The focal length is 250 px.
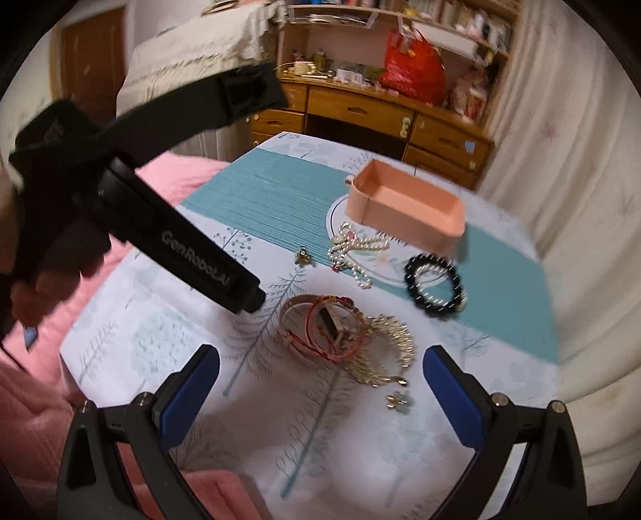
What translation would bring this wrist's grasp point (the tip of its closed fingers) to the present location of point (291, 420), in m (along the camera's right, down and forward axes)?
(-0.027, 0.088, 0.055)

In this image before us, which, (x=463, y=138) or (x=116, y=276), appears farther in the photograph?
(x=463, y=138)

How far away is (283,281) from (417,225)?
0.185 meters

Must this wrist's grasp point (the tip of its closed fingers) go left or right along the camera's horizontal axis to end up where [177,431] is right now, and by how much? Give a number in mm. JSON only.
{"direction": "left", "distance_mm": 54}

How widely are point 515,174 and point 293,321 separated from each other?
2.454 ft

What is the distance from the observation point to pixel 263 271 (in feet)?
0.904

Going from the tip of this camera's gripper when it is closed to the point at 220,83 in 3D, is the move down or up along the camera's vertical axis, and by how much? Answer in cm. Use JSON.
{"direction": "up", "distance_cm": 12.0}

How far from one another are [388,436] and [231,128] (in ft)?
4.760

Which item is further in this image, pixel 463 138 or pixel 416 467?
pixel 463 138

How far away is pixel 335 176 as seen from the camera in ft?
1.374

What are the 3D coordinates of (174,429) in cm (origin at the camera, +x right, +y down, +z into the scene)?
(-5.3, 5.6, 6.4)

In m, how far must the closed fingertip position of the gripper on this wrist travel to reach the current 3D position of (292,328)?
0.115

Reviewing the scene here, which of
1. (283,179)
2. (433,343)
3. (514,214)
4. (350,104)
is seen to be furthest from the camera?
(350,104)

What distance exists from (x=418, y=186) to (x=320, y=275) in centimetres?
24.7

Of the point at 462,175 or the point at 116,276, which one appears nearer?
the point at 116,276

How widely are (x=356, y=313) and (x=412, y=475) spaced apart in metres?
0.172

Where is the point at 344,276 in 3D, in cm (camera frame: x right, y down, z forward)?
(2.6, 0.1, 28.4)

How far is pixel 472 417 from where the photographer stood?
0.211 feet

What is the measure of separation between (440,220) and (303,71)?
3.625 feet

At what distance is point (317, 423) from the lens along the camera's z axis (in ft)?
0.607

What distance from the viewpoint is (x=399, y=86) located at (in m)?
0.847

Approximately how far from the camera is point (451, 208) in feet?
1.223

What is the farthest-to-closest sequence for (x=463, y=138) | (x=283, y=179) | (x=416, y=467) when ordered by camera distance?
(x=463, y=138)
(x=283, y=179)
(x=416, y=467)

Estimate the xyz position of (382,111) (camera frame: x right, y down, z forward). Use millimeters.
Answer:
(256, -689, 834)

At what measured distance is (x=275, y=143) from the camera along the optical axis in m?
0.495

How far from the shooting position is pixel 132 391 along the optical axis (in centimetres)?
17.0

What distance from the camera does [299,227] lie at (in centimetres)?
32.7
